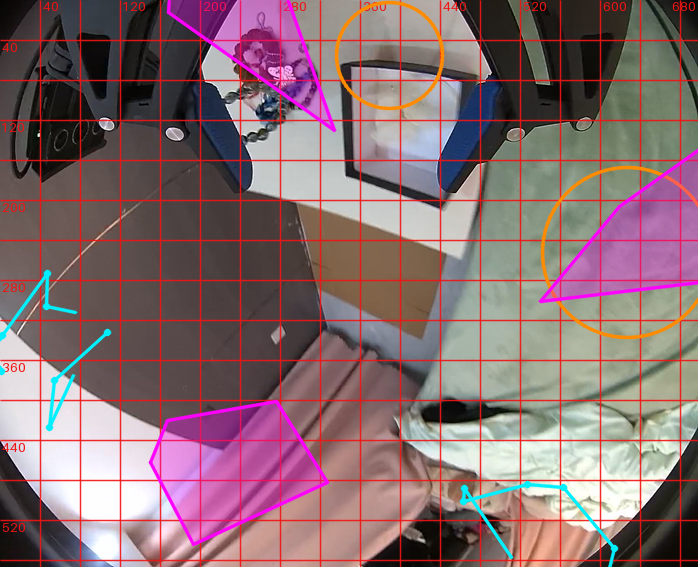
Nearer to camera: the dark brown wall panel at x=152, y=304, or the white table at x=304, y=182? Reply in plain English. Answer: That would be the white table.
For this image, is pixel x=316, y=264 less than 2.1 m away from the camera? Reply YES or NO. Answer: YES
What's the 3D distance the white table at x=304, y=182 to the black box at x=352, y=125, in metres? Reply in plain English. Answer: Best guess: 0.177 m.
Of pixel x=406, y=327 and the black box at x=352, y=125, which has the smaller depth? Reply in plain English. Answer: Should be the black box at x=352, y=125.
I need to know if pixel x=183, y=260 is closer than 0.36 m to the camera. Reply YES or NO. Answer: NO
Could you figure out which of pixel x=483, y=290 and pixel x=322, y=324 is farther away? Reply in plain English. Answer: pixel x=322, y=324
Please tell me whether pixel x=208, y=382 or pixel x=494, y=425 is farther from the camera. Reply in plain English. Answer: The farther one is pixel x=208, y=382.
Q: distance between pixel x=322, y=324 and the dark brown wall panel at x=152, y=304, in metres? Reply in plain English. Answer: I'd say 1.220 m.
